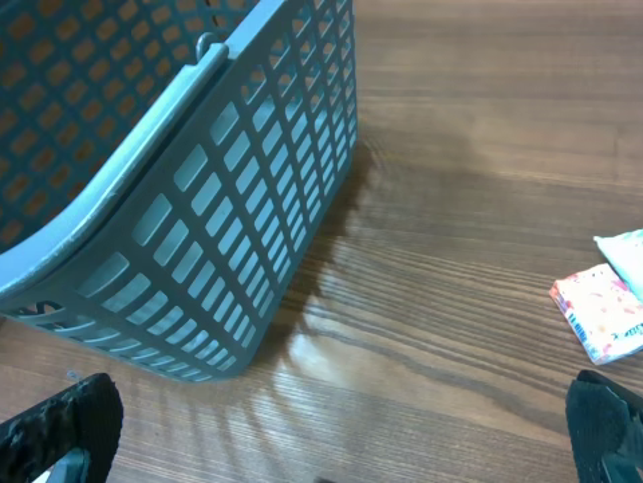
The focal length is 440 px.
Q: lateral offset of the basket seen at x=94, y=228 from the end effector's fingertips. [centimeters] 9.8 left
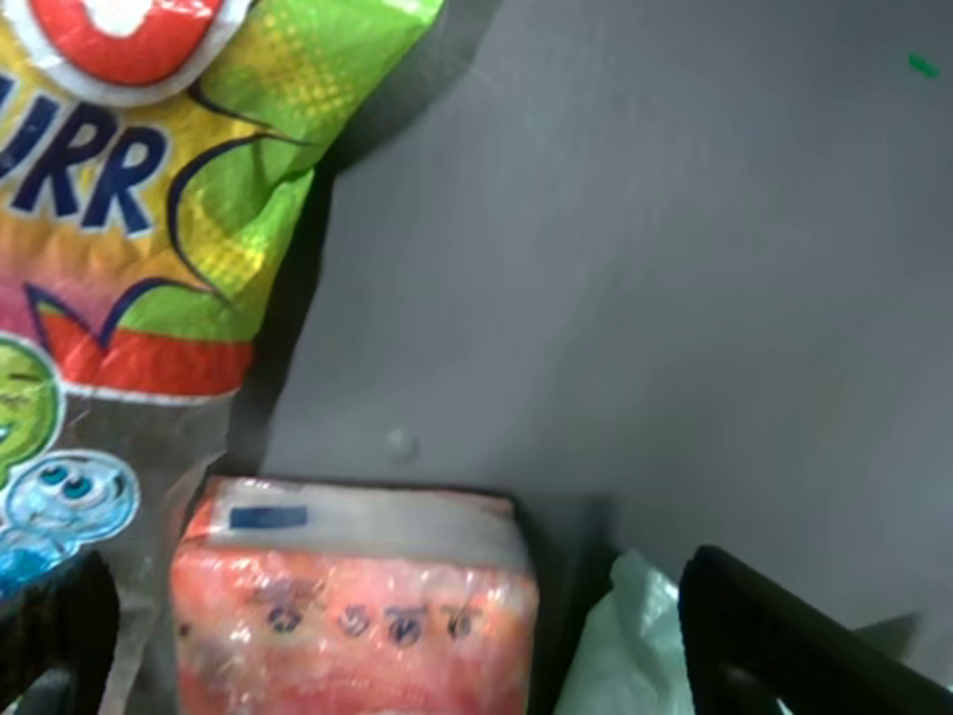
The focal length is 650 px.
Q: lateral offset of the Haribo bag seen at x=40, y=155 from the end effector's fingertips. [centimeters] 4.0 left
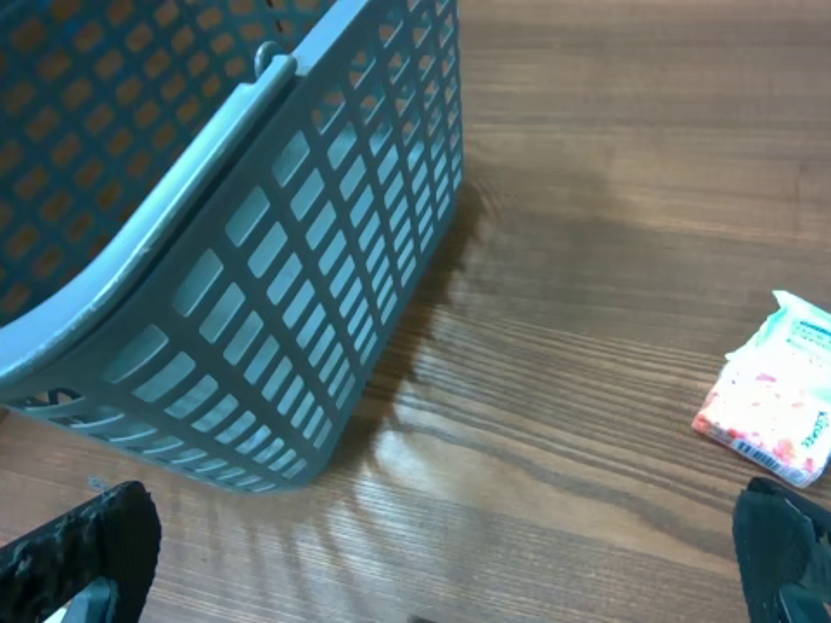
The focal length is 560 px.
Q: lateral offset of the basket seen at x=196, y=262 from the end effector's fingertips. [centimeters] 9.5 left
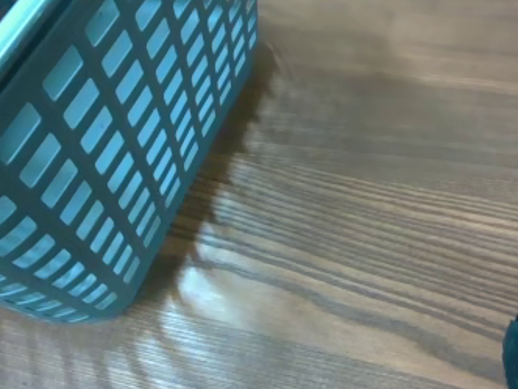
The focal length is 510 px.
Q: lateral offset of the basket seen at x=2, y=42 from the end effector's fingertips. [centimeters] 8.8 left
